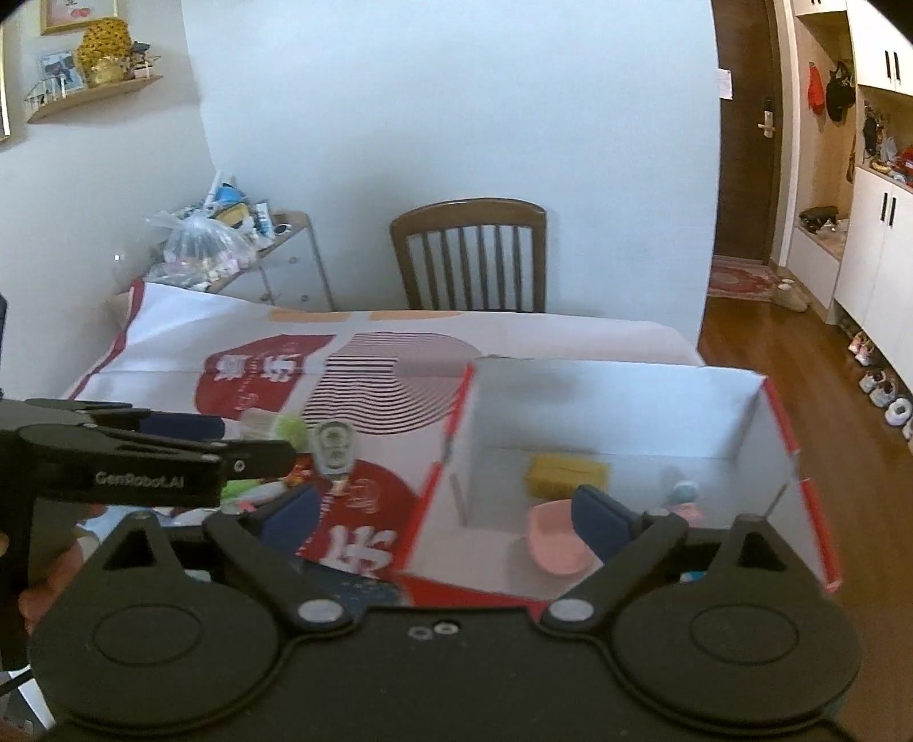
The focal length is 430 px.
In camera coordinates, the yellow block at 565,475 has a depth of 35 centimetres.
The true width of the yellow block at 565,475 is 4 centimetres.
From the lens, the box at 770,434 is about 28 centimetres away.
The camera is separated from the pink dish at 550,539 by 33 centimetres.
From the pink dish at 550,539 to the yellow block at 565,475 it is 6 centimetres.
